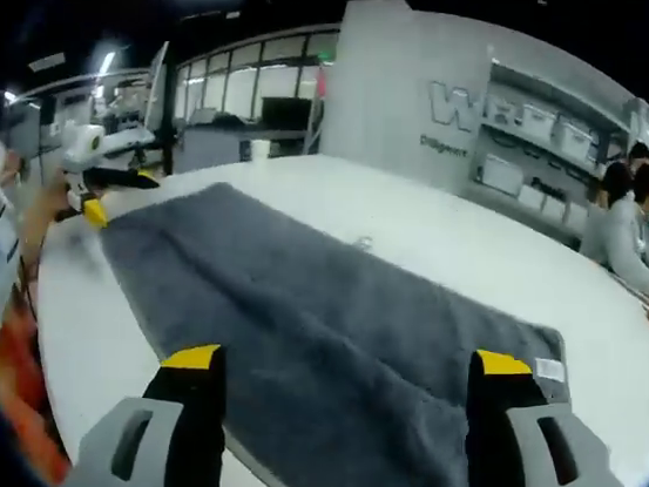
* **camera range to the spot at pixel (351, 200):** 61.5 centimetres
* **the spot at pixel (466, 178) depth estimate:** 181.2 centimetres
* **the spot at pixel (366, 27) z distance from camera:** 203.6 centimetres
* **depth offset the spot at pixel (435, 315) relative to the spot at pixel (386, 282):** -5.1 centimetres
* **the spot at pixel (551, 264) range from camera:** 47.0 centimetres
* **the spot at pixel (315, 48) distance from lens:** 301.4 centimetres
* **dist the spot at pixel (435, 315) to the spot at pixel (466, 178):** 198.0 centimetres
